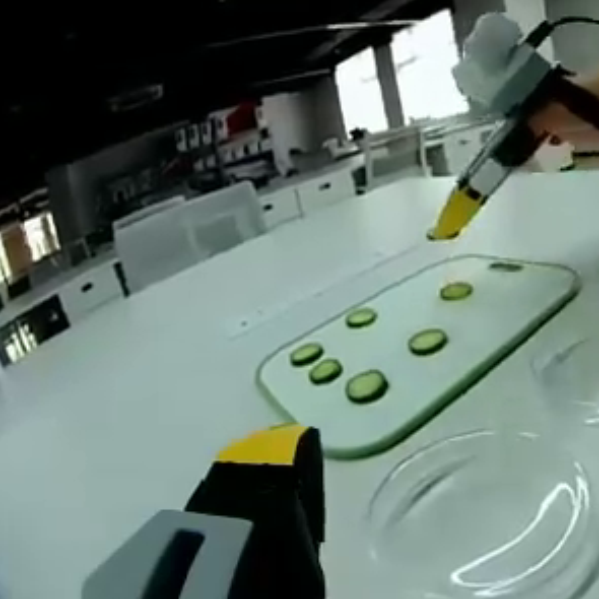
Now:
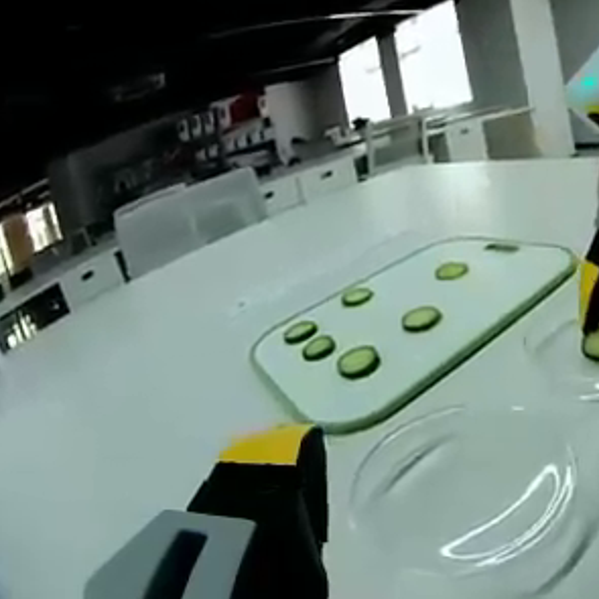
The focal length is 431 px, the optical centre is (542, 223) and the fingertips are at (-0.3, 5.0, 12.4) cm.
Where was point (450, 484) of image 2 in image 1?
[462, 510]
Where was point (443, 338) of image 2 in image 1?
[450, 361]
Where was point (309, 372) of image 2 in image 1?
[316, 396]
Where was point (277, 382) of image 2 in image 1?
[284, 406]
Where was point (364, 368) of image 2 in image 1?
[372, 393]
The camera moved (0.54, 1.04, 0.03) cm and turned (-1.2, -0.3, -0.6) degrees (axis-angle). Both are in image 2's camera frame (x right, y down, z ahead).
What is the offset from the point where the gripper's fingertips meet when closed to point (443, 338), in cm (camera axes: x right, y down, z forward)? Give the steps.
Match in image 1: (450, 361)
Lens distortion: too large to triangulate
Depth ≈ 30.8 cm
Right of the camera ≈ -7.4 cm
Down from the camera ≈ 8.6 cm
From the fingertips = (right, down, depth) - fingertips = (-7.4, 8.6, 30.8) - (-0.3, 5.0, 12.4) = (-7.1, 3.6, 18.4) cm
If I closed now, would that point be between the fingertips? no
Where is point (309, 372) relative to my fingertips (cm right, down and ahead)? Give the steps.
Match in image 1: (316, 396)
Lens distortion: too large to triangulate
Depth ≈ 27.9 cm
Right of the camera ≈ -17.7 cm
Down from the camera ≈ 11.3 cm
From the fingertips = (right, down, depth) - fingertips = (-17.7, 11.3, 27.9) - (-0.3, 5.0, 12.4) = (-17.4, 6.3, 15.5) cm
If I closed now, would that point be between the fingertips? no
